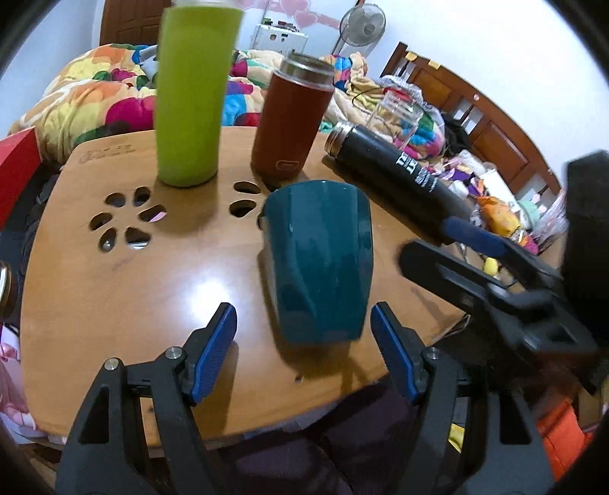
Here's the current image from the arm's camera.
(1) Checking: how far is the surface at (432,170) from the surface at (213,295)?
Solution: 91.0 centimeters
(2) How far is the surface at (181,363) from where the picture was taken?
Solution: 6.7 centimeters
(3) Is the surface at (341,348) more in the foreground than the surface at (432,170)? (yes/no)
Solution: yes
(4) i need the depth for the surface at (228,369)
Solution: 12.7 centimeters
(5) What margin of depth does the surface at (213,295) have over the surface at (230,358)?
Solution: 2.1 centimeters
